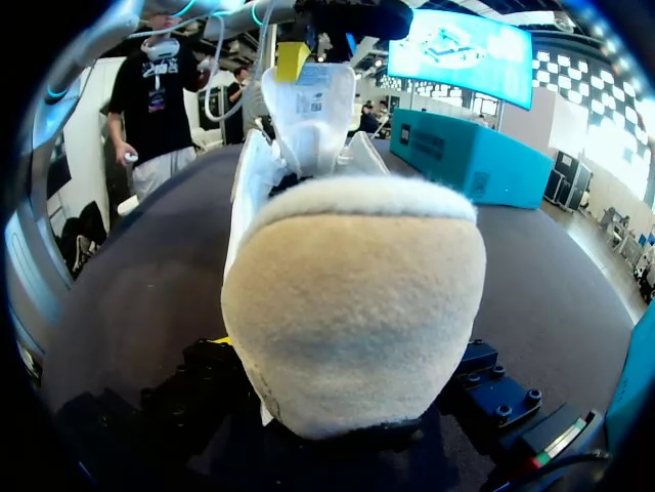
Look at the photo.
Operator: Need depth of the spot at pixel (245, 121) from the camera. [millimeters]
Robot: Approximately 2426 mm.
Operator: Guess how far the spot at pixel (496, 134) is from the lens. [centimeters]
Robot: Approximately 24.7 cm.
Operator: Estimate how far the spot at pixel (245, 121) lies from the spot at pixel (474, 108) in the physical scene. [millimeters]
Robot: Approximately 4151 mm.
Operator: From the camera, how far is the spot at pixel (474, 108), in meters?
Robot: Approximately 2.954 m.
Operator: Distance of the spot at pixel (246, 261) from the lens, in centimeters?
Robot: Approximately 4.7 cm.
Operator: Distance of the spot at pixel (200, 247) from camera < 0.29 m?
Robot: Yes.
